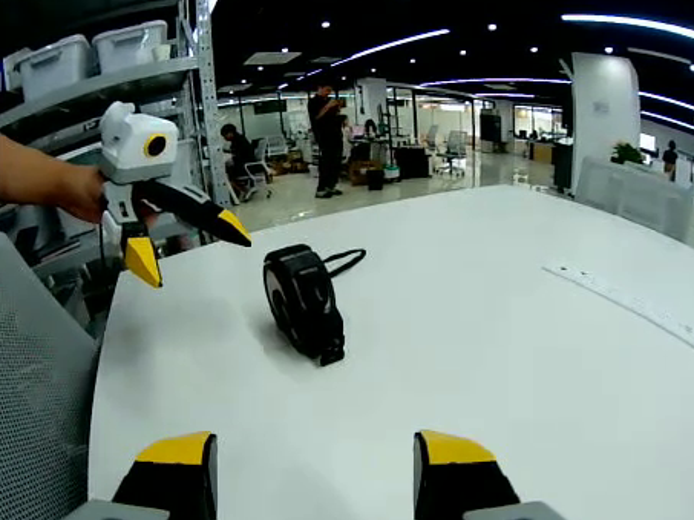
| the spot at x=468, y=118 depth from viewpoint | 5303 millimeters. |
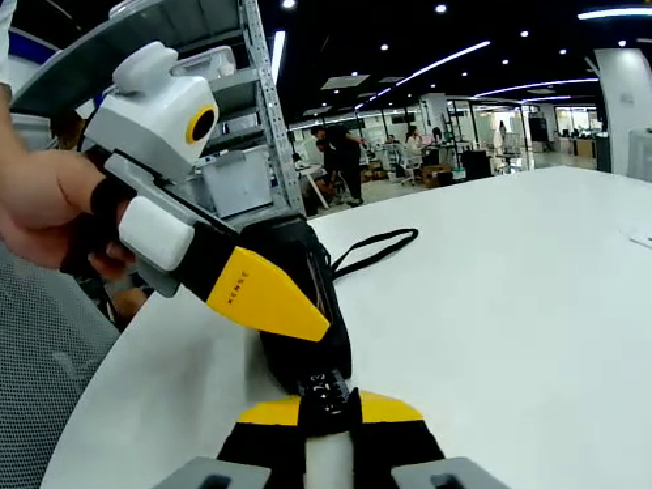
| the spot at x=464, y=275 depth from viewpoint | 207 millimeters. |
